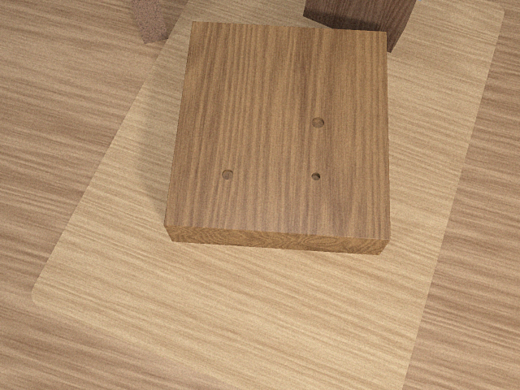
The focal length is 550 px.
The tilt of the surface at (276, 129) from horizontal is 0°.
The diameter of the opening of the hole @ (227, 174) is 1 cm.
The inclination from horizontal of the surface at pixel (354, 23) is 75°.
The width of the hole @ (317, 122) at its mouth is 1 cm.
